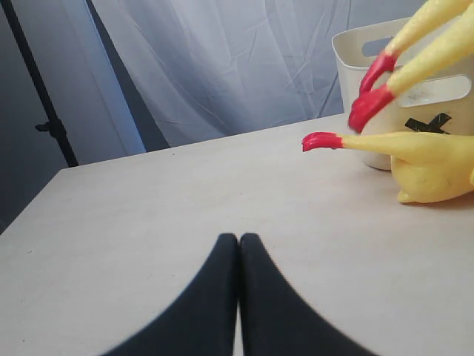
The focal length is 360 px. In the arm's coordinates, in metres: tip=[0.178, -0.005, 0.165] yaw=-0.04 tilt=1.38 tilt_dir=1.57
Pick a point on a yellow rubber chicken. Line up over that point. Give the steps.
Yellow rubber chicken: at (432, 163)
Going straight down, the gripper lands: below the picture
Error right in the picture: about 0.175 m
Error up in the picture: about 0.238 m
Picture right, in the arm's axes = (cos(yaw), sin(yaw)) = (cos(-0.04), sin(-0.04)) = (0.999, -0.040)
Picture up, in the arm's axes = (-sin(yaw), cos(yaw)) = (0.040, 0.999)
Move = error right * picture right + error up * picture up = 0.175 * (0.999, -0.040) + 0.238 * (0.040, 0.999) = (0.184, 0.231) m
Goal = tip + move = (0.178, -0.005) + (0.184, 0.231) = (0.362, 0.226) m
Distance to move = sqrt(0.184^2 + 0.231^2) = 0.295 m
Lined up before moving (within 0.02 m)? 0.295 >= 0.02, so no
